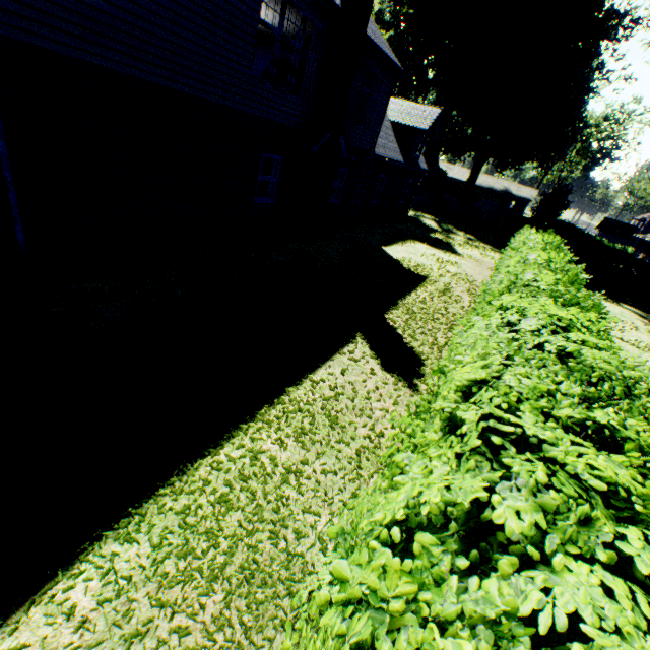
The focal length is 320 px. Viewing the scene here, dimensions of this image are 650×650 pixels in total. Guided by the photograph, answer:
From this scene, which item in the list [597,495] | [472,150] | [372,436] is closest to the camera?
[597,495]

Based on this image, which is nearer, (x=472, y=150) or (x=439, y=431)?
(x=439, y=431)

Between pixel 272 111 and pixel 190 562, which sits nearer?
pixel 190 562

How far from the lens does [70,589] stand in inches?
109

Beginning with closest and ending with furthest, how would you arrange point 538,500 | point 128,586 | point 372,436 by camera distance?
point 538,500
point 128,586
point 372,436

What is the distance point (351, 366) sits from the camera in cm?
655

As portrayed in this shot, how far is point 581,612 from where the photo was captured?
1.46 m

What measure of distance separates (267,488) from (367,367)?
332 centimetres

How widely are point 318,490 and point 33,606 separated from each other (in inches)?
106

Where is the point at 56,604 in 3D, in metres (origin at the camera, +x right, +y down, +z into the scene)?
(-2.18, 2.27, 2.64)

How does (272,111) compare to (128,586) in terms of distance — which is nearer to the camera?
(128,586)

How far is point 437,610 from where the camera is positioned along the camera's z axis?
1.34m

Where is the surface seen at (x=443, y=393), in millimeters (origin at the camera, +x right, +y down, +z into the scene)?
(1235, 716, 3393)

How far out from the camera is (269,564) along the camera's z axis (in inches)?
129

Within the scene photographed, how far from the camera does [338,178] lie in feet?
50.7

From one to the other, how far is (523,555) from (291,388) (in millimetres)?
4022

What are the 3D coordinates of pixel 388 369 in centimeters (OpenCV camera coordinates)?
(133, 92, 679)

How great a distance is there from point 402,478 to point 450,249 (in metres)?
19.4

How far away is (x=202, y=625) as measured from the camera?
2775 millimetres

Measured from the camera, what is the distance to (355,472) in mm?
4418

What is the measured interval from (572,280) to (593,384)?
15.5ft

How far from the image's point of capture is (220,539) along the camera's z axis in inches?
132

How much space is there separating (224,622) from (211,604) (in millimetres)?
193
